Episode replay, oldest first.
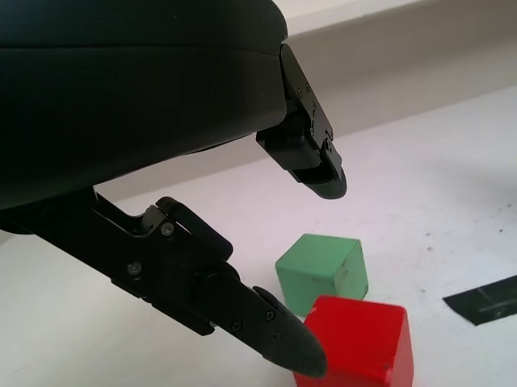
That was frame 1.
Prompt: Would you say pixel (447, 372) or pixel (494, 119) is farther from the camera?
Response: pixel (494, 119)

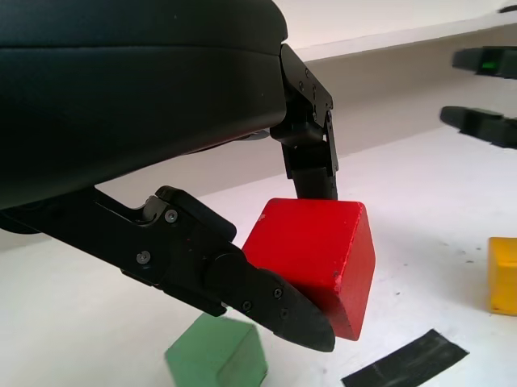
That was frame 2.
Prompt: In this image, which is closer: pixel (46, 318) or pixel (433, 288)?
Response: pixel (433, 288)

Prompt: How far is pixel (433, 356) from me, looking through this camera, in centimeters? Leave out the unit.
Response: 21.5

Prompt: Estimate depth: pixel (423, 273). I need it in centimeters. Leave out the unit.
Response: 28.0

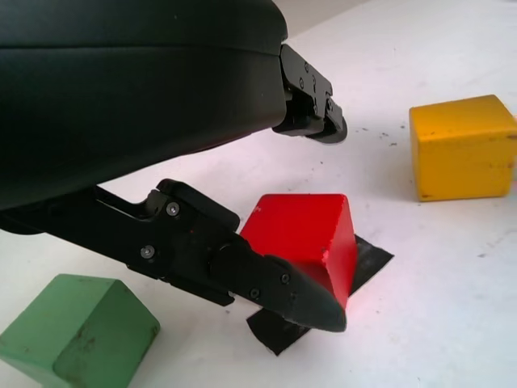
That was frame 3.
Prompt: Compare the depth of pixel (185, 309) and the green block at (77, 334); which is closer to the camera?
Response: green block at (77, 334)

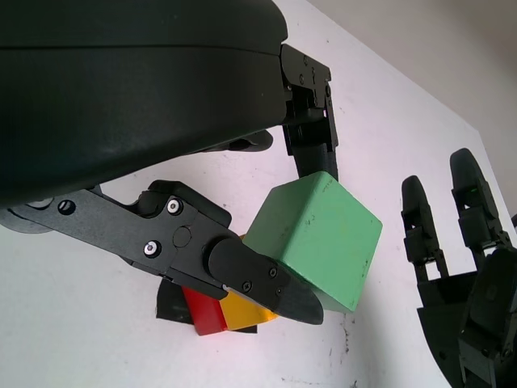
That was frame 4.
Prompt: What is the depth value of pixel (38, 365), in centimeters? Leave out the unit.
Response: 18.4

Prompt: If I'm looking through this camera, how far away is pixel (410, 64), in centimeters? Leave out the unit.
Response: 58.7

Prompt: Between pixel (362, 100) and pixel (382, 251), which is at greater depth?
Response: pixel (362, 100)

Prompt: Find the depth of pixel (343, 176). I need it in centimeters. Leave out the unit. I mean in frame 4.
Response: 38.6

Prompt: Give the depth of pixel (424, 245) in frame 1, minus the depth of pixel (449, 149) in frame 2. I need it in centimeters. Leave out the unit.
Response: -22.0

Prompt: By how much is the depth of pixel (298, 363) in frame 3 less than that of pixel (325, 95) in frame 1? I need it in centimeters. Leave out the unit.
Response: 48.8

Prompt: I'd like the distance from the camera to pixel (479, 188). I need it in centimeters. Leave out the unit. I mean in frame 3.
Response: 17.9

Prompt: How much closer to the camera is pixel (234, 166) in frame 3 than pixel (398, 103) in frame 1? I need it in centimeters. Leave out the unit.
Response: 35.8

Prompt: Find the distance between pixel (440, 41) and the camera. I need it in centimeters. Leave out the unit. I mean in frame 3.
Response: 33.8

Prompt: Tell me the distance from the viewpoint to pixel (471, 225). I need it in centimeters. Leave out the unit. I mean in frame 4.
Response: 26.2

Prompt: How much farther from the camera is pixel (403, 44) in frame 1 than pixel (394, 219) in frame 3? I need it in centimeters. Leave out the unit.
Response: 41.7

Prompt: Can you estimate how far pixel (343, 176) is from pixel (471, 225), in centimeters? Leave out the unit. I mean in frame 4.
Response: 15.2

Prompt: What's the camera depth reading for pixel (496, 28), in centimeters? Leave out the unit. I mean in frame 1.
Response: 60.0

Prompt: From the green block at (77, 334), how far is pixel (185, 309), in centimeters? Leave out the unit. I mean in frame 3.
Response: 6.4

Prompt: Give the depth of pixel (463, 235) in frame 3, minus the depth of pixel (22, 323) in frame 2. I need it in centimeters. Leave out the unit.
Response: -16.8

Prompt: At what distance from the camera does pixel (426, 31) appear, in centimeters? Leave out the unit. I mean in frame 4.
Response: 53.0

